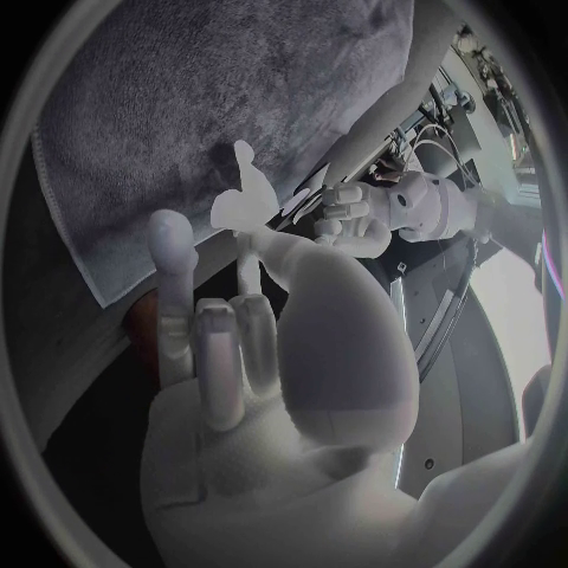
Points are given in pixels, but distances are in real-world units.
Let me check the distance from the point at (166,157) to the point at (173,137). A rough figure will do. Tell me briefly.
Just about 1 cm.

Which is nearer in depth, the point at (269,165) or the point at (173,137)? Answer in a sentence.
I'd say the point at (173,137).

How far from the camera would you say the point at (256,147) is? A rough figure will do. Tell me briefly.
Looks like 12 cm.

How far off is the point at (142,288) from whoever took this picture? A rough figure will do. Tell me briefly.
About 14 cm from the camera.

